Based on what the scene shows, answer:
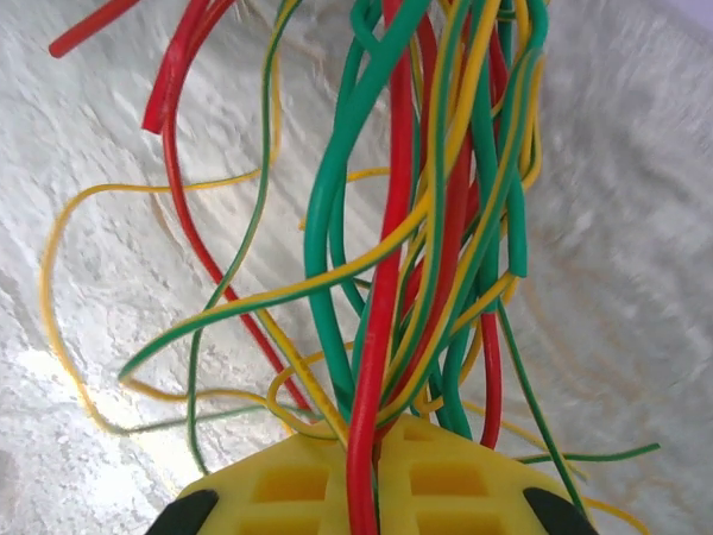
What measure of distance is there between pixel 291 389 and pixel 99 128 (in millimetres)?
114

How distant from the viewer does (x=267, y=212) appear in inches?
6.43

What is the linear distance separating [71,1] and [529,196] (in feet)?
0.59

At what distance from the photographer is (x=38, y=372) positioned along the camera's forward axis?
15.7 cm

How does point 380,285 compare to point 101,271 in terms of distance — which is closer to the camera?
point 380,285

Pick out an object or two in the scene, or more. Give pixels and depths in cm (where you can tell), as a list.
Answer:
- cables [434,214]
- tabletop [102,275]: 16.0 cm

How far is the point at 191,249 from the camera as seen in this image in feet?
0.53

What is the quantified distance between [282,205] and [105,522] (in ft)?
0.40

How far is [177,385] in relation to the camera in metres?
0.16

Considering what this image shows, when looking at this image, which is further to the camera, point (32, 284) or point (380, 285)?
point (32, 284)

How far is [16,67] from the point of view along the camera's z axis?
0.17 meters

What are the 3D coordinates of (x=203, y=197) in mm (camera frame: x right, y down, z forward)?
(-53, -24, 163)

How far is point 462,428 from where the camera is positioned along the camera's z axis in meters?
0.10

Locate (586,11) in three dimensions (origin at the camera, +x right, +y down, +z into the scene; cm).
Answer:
(8.7, -9.7, 17.2)

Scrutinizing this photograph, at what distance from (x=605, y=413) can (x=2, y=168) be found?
0.747 ft

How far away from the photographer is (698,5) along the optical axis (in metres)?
0.16

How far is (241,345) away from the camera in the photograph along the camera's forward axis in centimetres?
16.0

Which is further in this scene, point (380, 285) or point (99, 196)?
point (99, 196)
